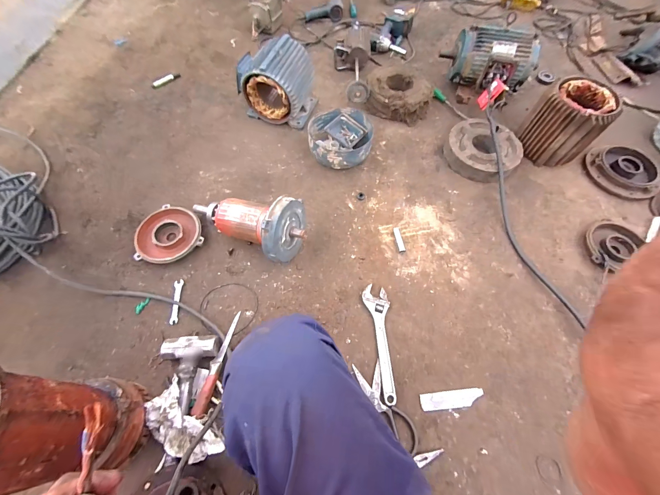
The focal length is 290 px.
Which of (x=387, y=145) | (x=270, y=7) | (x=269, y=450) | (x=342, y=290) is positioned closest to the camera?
(x=269, y=450)

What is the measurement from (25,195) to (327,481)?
1.072 meters

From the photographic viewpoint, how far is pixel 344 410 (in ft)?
0.955

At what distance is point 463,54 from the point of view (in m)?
1.063

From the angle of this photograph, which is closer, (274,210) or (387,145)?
(274,210)

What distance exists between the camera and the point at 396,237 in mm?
863

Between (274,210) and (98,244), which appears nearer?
(274,210)

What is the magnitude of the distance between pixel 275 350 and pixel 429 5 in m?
1.904

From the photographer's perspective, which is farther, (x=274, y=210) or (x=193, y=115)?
(x=193, y=115)

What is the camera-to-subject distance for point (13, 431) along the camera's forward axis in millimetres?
361

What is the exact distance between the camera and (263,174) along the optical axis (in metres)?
0.971

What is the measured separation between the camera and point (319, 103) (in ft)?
3.764

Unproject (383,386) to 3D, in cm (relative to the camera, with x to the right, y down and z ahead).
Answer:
(13.0, 33.6, 69.3)

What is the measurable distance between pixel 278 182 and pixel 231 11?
118.5cm

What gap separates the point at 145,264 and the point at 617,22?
2.416 m

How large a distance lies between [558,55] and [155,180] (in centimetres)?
182.2

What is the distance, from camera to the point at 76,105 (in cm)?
104.6

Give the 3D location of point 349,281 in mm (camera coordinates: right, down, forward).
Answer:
(54, 98, 816)

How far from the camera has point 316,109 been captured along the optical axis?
1.123 metres

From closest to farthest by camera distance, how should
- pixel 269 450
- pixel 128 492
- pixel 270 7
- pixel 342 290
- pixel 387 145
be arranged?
pixel 269 450 < pixel 128 492 < pixel 342 290 < pixel 387 145 < pixel 270 7

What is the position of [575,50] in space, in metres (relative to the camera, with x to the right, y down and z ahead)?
(1.160, -0.934, 1.357)

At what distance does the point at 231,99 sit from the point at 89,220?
0.661 meters

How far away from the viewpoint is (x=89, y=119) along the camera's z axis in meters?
1.027
